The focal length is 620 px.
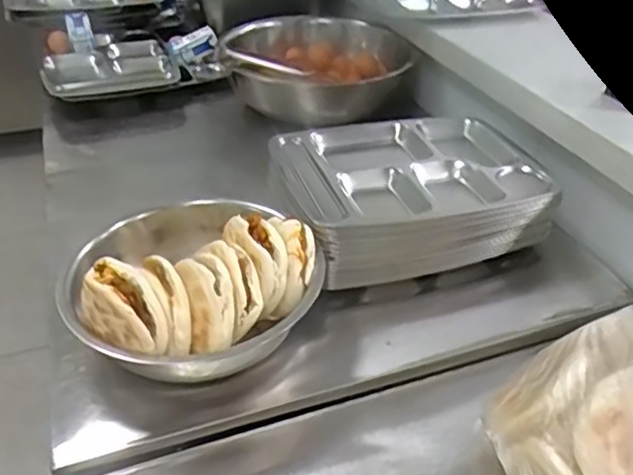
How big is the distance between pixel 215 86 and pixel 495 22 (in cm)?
54.4

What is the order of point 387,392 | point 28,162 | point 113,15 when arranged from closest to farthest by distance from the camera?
point 387,392, point 113,15, point 28,162

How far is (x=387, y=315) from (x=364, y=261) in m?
0.10

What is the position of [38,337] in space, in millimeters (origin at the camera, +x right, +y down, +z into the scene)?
(-749, 269, 1663)

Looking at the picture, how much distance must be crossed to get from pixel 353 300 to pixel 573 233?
1.112ft

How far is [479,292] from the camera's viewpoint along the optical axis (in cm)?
84.5

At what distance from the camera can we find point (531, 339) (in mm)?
708

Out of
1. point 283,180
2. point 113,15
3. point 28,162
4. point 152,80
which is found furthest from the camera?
point 28,162

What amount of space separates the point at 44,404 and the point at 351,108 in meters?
1.06

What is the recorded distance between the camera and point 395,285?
780 millimetres

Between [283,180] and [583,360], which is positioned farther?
[283,180]

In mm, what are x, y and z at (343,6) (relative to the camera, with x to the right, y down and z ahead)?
(62, -539, 1443)

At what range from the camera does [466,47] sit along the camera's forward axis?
39.26 inches

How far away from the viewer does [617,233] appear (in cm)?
81.4

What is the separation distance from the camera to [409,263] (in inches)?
29.66

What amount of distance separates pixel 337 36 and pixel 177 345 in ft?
2.67

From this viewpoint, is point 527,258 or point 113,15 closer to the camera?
point 527,258

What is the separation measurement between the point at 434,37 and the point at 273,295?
61.4 cm

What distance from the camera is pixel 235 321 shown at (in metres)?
0.63

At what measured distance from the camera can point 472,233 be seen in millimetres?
762

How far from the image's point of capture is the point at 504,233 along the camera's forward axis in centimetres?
78.5

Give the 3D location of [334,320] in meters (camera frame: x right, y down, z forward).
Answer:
(0.023, 0.104, 0.776)

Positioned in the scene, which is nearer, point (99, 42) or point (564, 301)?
point (564, 301)
